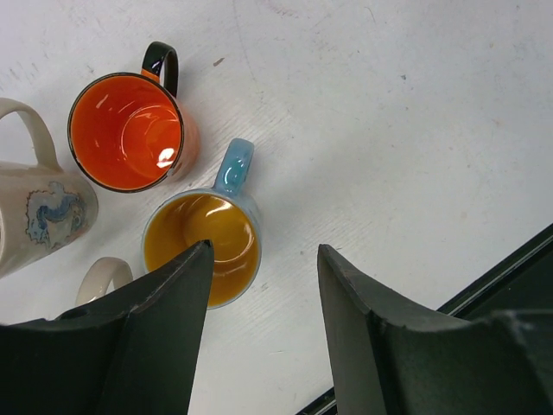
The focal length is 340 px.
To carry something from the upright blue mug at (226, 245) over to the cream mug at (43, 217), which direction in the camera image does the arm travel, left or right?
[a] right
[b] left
b
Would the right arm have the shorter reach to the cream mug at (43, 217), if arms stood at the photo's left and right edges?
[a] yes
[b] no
b
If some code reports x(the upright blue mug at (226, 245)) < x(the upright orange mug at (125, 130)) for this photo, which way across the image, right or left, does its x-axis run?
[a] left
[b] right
a
